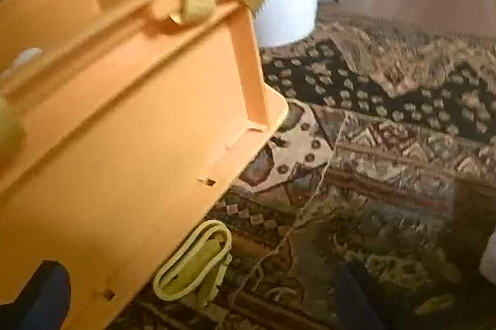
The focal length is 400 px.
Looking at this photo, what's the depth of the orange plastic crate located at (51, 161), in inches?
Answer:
Around 6.2 in.
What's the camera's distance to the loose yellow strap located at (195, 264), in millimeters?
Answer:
206 mm or so.
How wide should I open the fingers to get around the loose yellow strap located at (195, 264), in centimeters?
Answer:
roughly 3.0 cm
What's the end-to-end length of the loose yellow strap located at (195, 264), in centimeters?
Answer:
Probably 4.9 cm.
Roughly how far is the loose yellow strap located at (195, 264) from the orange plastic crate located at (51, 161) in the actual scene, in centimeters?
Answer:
I'd say 9.5 cm.
